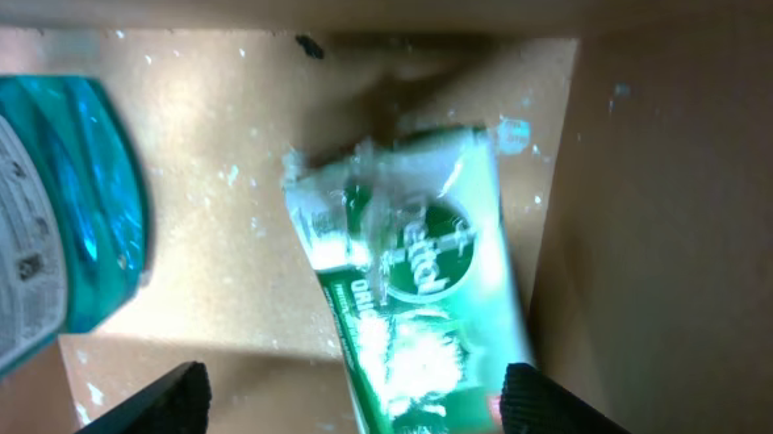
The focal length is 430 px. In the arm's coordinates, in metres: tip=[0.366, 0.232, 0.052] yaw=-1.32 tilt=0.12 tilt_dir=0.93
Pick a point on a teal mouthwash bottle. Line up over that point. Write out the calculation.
Teal mouthwash bottle: at (41, 204)
Spot straight below the gripper: (356, 319)
Offset right in the picture ≈ -0.079 m
Offset up in the picture ≈ 0.036 m
Picture right, in the arm's axes = (cos(yaw), sin(yaw)) = (cos(-1.32), sin(-1.32)) = (0.248, -0.969)
Picture up, in the arm's axes = (-sin(yaw), cos(yaw)) = (0.969, 0.248)
Move = offset right × picture right + offset up × picture up = -0.079 × (0.248, -0.969) + 0.036 × (0.969, 0.248) = (0.015, 0.085) m
New position = tip + move = (0.366, 0.232) + (0.015, 0.085) = (0.381, 0.317) m
Distance to move = √(0.015² + 0.085²) = 0.086 m
Already lined up (within 0.02 m)? 0.086 ≥ 0.02, so no
